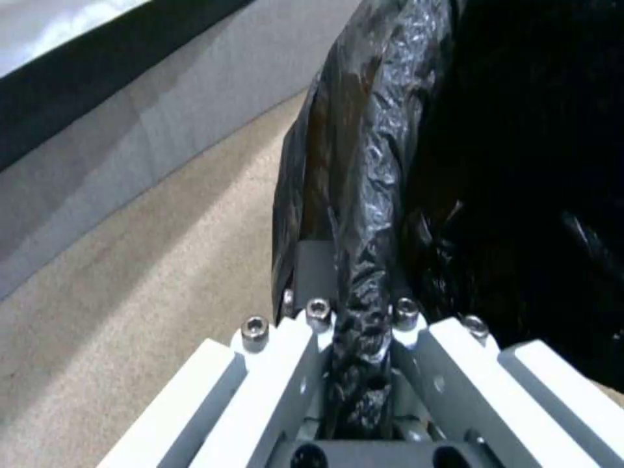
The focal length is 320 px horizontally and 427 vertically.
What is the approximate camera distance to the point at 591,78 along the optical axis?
0.542 feet

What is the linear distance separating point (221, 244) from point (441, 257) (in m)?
0.388

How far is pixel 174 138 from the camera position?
0.544 m

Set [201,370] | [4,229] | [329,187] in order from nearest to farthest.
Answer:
[201,370]
[329,187]
[4,229]

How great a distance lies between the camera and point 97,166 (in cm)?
46.8

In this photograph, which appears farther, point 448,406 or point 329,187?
point 329,187

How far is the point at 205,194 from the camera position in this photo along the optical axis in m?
0.568

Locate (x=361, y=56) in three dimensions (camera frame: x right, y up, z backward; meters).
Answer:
(0.017, 0.045, -0.107)

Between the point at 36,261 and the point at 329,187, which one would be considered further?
the point at 36,261

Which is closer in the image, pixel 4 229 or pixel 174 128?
pixel 4 229

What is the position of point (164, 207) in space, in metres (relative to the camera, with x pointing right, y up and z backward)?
(-0.257, 0.034, -0.550)

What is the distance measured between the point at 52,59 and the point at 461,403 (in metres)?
0.389

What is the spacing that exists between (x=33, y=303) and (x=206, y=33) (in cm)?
39.5

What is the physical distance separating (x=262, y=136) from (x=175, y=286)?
0.286 metres

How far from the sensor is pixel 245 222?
1.787ft

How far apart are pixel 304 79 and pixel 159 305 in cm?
46.3

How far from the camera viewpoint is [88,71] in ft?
1.108

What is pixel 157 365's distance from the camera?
0.427 m

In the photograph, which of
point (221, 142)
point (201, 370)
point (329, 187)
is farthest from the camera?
point (221, 142)

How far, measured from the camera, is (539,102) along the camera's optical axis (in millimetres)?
175

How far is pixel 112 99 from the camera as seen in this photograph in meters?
0.437

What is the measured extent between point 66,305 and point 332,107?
0.513 m

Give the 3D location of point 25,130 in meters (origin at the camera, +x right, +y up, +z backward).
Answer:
(-0.288, 0.077, -0.313)
